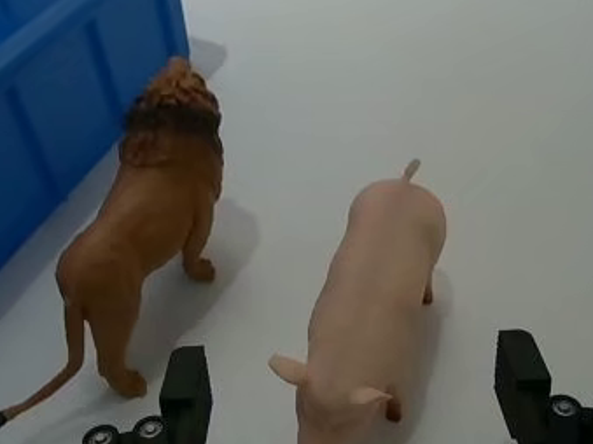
Query: The point at (355, 371) to the point at (560, 322), how far? (Unit: cm)
Result: The distance is about 9.3 centimeters.
Query: Looking at this photo, what's the depth of the pale pink pig at pixel (380, 280)? (Unit: cm)
Result: About 18.5 centimeters from the camera.
Query: Please compute the straight-line distance between the point at (345, 394) and the reddish-brown lion at pixel (149, 224). (Unit: cm)
Result: Roughly 7.7 centimeters.
Query: How far into the scene is the reddish-brown lion at pixel (149, 224), counting from the camera? (Unit: cm)
Result: I'd say 20.3 centimeters.
Query: Quick one: depth of the point at (366, 58)? (Unit: cm)
Result: About 34.0 centimeters.
Query: How far off is the pale pink pig at pixel (380, 280) from the point at (366, 58)? (Unit: cm)
Result: Just about 18.3 centimeters.
Query: How far into the scene is the point at (560, 322), counting from the camera? (Unit: cm)
Result: Close to 22.7 centimeters.
